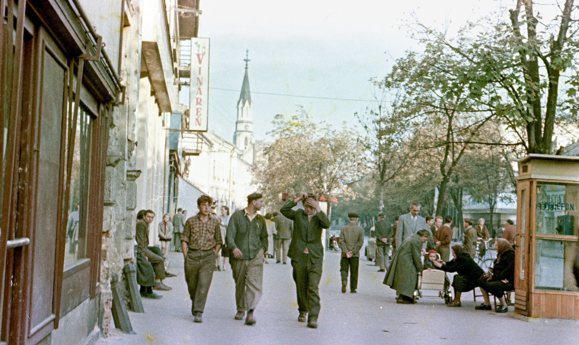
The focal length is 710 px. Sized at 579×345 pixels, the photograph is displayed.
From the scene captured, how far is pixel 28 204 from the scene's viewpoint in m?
4.70

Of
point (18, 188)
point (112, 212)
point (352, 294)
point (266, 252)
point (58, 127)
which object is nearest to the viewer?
point (18, 188)

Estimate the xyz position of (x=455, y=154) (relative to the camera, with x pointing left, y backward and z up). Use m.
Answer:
(-9.30, -39.88, 1.03)

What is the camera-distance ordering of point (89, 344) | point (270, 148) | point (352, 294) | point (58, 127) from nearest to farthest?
point (58, 127), point (89, 344), point (352, 294), point (270, 148)

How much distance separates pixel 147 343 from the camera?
8.08 m

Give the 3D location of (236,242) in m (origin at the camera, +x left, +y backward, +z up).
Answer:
(0.77, -10.23, -1.01)

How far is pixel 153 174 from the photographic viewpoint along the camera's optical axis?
2134 cm

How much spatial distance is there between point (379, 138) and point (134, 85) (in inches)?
547

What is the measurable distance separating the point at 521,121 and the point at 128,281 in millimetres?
8401

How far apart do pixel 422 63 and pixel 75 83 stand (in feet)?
37.8

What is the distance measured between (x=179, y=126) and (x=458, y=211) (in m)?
35.4

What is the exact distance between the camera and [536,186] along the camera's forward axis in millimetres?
10891

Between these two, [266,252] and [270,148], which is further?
[270,148]

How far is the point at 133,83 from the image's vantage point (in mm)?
11555

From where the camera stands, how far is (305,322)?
10.1 metres

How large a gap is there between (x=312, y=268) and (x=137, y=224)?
436 centimetres

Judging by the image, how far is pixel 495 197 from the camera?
47.8 m

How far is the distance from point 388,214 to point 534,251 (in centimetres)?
6551

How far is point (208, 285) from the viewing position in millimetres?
10078

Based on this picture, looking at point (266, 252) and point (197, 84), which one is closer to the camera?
point (266, 252)

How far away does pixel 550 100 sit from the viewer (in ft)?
49.7

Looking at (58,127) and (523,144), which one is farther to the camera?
(523,144)

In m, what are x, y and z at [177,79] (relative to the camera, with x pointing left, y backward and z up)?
(4.69, -29.69, 3.87)
